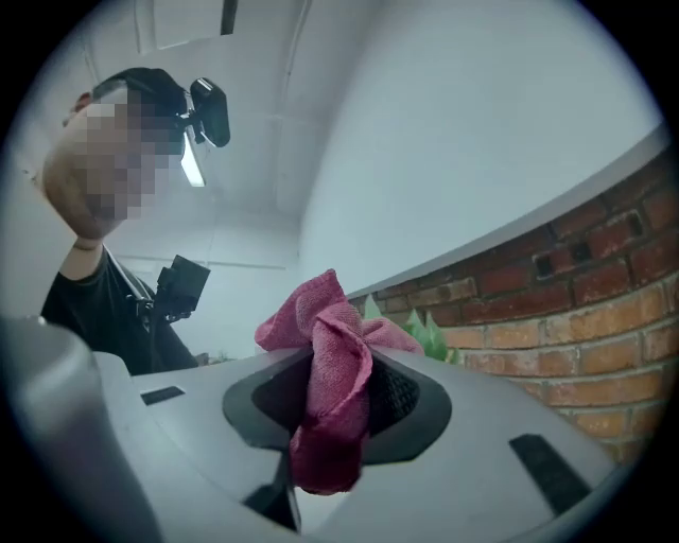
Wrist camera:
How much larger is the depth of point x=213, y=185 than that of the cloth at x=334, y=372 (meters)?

~1.89 meters

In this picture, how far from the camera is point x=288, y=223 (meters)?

~2.77 meters

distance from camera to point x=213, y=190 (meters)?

~2.07 meters

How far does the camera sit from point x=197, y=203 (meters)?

~2.32 meters

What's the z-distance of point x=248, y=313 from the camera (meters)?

~2.17 meters

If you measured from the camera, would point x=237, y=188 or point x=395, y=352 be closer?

point x=395, y=352

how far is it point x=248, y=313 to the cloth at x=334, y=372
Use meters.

~2.56 meters

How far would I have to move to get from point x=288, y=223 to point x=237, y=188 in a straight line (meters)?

~1.03 meters

